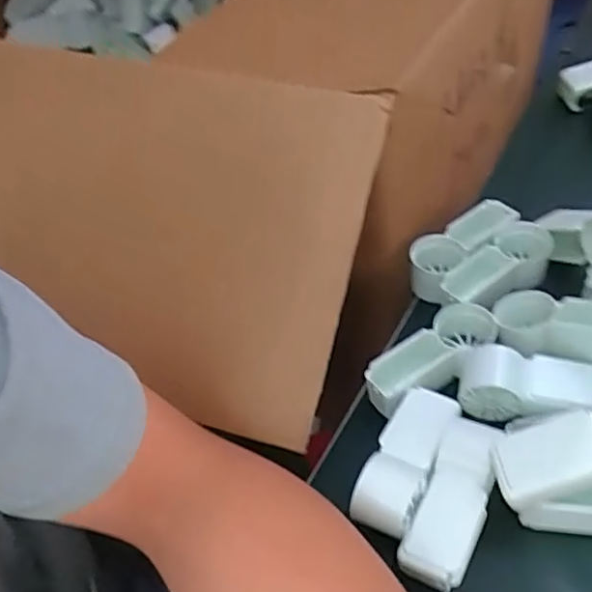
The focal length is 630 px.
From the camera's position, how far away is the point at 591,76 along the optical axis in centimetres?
57.7

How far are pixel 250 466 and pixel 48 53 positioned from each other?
12.50 inches

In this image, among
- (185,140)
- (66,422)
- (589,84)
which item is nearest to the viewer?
(66,422)

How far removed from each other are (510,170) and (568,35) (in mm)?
423

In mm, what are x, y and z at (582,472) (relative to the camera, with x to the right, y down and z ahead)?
(139, 85, 283)

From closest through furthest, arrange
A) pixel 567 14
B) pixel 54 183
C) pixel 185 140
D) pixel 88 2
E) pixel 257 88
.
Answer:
pixel 257 88 → pixel 185 140 → pixel 54 183 → pixel 88 2 → pixel 567 14

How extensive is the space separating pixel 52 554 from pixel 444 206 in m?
0.376

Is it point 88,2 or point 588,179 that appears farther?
point 88,2

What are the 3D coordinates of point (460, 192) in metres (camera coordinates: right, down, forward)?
(0.125, -0.077, 0.478)

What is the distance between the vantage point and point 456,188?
0.473 meters

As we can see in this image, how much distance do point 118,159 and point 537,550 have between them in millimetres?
374

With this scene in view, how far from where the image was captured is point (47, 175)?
49.1 cm

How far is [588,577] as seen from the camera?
0.303 m

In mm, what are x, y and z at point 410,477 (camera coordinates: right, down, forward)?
(62, 98, 326)

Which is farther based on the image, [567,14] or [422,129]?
[567,14]

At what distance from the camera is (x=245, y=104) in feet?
1.274

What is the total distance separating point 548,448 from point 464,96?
10.48 inches

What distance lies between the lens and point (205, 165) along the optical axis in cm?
43.7

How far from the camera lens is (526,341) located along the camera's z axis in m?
0.379

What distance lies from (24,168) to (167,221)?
0.111 metres

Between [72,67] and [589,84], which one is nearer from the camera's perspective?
[72,67]

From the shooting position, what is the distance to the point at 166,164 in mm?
453

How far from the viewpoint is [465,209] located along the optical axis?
0.473m
